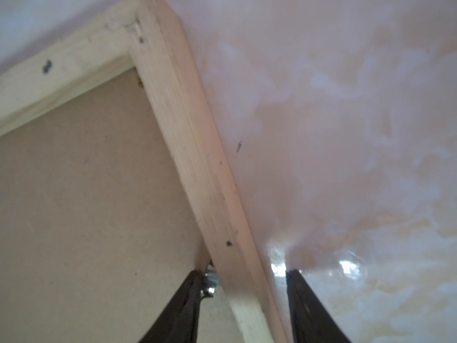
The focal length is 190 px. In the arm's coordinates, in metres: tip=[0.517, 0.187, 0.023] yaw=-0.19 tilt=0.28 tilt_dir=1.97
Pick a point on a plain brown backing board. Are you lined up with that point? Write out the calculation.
Plain brown backing board: pixel (88, 245)
Where the gripper would land: (244, 269)
Gap right in the image: about -0.091 m
Gap up in the image: about 0.006 m
Image right, in the arm's axes = (cos(yaw), sin(yaw)) = (cos(-0.19), sin(-0.19)) = (0.982, -0.189)
Image up, in the arm's axes = (-sin(yaw), cos(yaw)) = (0.189, 0.982)
Move = gap right * image right + gap up * image up = -0.091 * (0.982, -0.189) + 0.006 * (0.189, 0.982) = (-0.088, 0.023) m
Goal = tip + move = (0.517, 0.187) + (-0.088, 0.023) = (0.429, 0.210) m
Length of the move = sqrt((-0.088)^2 + 0.023^2) = 0.091 m
Lined up (within 0.02 m)? 0.091 >= 0.02, so no
